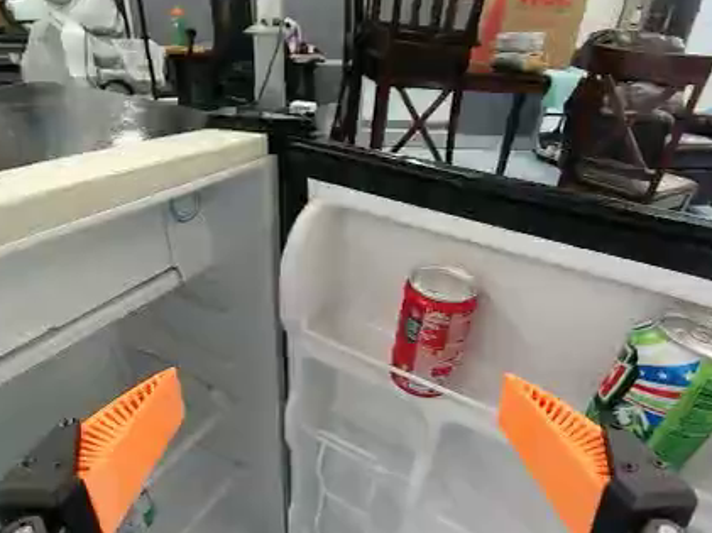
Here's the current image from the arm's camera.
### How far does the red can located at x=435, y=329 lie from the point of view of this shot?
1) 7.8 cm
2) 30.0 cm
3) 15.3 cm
2) 30.0 cm

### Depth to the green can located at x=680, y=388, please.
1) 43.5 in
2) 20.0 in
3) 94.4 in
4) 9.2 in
4) 9.2 in

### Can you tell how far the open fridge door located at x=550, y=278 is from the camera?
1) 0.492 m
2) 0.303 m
2) 0.303 m

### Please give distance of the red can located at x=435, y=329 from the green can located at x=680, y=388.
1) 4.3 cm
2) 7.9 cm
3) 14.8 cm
3) 14.8 cm

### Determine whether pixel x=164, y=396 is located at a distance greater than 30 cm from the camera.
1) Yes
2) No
2) No

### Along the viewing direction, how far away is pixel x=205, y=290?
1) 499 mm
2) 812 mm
1) 499 mm

